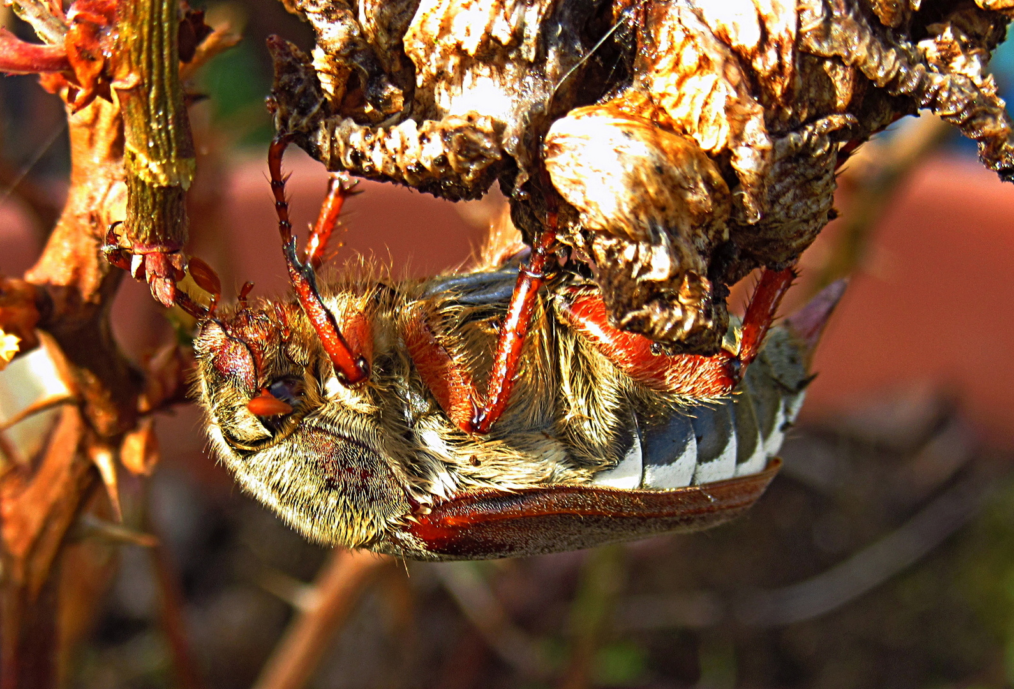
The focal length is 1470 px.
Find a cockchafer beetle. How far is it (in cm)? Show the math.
Location: (508, 452)
Edge pixels: (199, 386), (787, 427)
Span in the image = √((787 − 199)² + (427 − 386)²) = 589 px
Physical span ≈ 2.6 cm
Distance from the camera = focal length × physical span / span in the image = 1470 × 2.6 / 589 = 6.5 cm
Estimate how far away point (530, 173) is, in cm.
5.1
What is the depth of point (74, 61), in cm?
4.8
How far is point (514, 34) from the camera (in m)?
0.05
